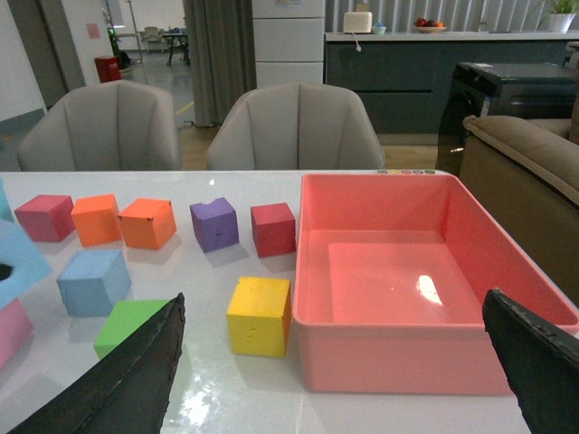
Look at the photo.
### Give me the range from the camera to the spot at pixel 293,108. I need it in millimeters.
Estimated at 1022 millimeters.

### The pink bin at 407,357: less than 200 millimeters from camera?
no

### Please report the distance between the lens and the spot at pixel 353,231. I need it in millimeters.
623 millimeters or so.

### In terms of distance from the camera, by what margin does the spot at pixel 109,308 exceed the spot at pixel 301,408 (millimeters)?
Roughly 103 millimeters farther from the camera.

### Straight-line distance, the spot at pixel 210,154 to the pink bin at 407,357 (millimeters)?
About 783 millimeters apart.

### Between the spot at pixel 187,175 and the spot at pixel 109,137, which is further from where the shot was taken?
The spot at pixel 109,137.

